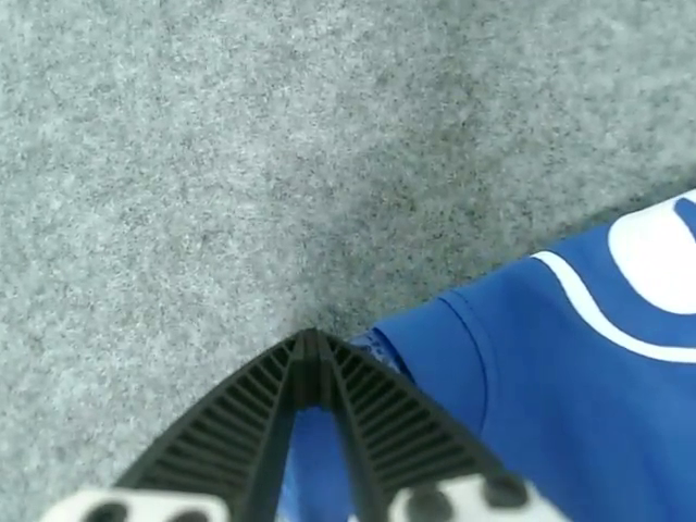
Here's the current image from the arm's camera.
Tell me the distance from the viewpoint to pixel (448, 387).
0.129 metres

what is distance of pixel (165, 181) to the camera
0.174 metres

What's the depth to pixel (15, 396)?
0.173 metres

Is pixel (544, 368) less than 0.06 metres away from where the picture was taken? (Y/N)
N

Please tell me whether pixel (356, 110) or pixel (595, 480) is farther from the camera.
Pixel (356, 110)

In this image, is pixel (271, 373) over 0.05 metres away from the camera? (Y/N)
Y

